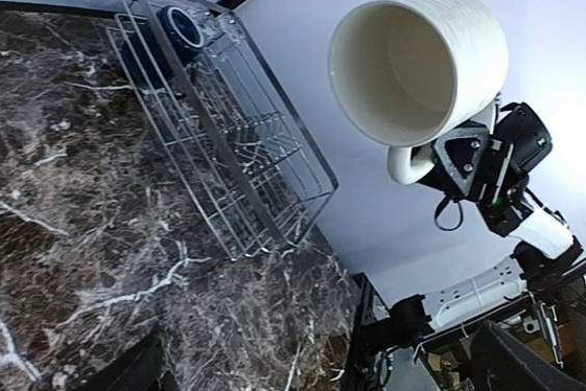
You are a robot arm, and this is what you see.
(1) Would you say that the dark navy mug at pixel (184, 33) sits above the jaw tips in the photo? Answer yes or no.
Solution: yes
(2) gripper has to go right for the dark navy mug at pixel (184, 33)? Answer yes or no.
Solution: no
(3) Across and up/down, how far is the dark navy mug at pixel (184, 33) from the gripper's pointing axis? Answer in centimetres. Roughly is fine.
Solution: left: 18 centimetres / up: 6 centimetres
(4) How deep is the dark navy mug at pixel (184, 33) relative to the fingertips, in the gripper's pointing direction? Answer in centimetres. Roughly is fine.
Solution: ~40 centimetres
